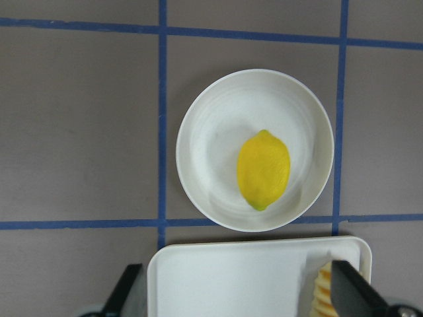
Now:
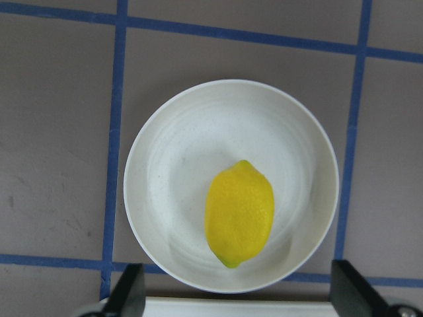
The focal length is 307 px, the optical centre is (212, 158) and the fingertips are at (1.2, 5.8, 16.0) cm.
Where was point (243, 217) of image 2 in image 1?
[269, 168]
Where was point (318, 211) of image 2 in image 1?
[320, 165]
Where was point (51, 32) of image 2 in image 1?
[109, 43]
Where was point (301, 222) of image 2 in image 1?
[307, 176]
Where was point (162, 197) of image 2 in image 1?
[202, 165]
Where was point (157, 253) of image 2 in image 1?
[203, 206]
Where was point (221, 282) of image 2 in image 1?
[251, 225]
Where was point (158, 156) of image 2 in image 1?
[197, 134]
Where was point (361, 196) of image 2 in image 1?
[350, 153]
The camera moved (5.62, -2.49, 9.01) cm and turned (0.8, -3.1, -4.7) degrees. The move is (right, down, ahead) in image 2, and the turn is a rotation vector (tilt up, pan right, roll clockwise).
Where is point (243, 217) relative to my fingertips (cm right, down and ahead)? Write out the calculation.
In image 1: (269, 168)
Lens distortion: small
Without the rotation = (269, 168) rotated by (-0.8, 3.1, 4.7) degrees = (285, 178)
Parallax in x = 285 − 243 = 42 px
Pixels from centre = 285 − 212 = 73 px
Depth = (focal length × move right − pixels from centre × move ahead) ÷ parallax = (307 × 5.62 − 73 × 9.01) ÷ 42 = (1725.34 − 657.73) ÷ 42 = 1067.61 ÷ 42 = 25.4 cm
Right of the camera = (x − centre x) × depth ÷ focal length = (243 − 212) × 25.4 ÷ 307 = 2.6 cm
Down from the camera = (y − centre y) × depth ÷ focal length = (217 − 158) × 25.4 ÷ 307 = 4.9 cm
From the fingertips = (right, down, depth) − fingertips = (2.6, 4.9, 25.4) − (1.2, 5.8, 16.0) = (1.4, -0.9, 9.4) cm
Would the fingertips close on that exact spot? no
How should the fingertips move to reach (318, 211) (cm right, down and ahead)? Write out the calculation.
In image 1: (320, 165)
Lens distortion: small
Without the rotation = (320, 165) rotated by (-0.8, 3.1, 4.7) degrees = (338, 179)
Parallax in y = 179 − 211 = -32 px
Pixels from centre = 179 − 158 = 21 px
Depth = (focal length × move down − pixels from centre × move ahead) ÷ parallax = (307 × (-2.49) − 21 × 9.01) ÷ (-32) = (-764.43 − 189.21) ÷ (-32) = -953.64 ÷ (-32) = 29.8 cm
Right of the camera = (x − centre x) × depth ÷ focal length = (318 − 212) × 29.8 ÷ 307 = 10.3 cm
Down from the camera = (y − centre y) × depth ÷ focal length = (211 − 158) × 29.8 ÷ 307 = 5.1 cm
From the fingertips = (right, down, depth) − fingertips = (10.3, 5.1, 29.8) − (1.2, 5.8, 16.0) = (9.1, -0.7, 13.8) cm
Would the fingertips close on that exact spot? no
